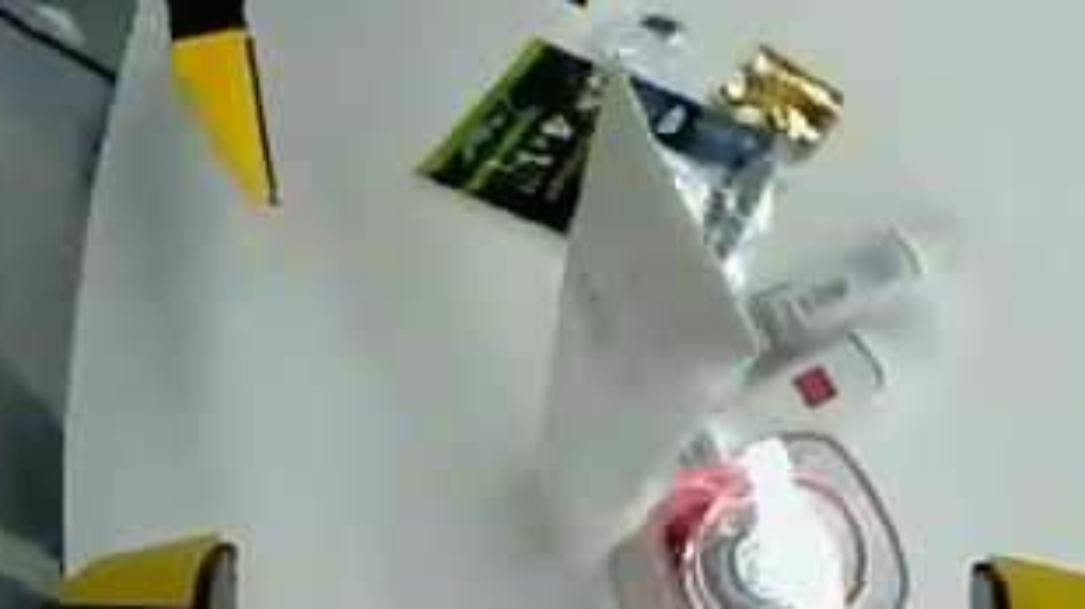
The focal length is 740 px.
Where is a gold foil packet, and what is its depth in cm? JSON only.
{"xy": [768, 92], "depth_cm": 40.9}
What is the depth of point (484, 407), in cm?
28.5
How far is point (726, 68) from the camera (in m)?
0.42
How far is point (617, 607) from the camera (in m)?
0.24
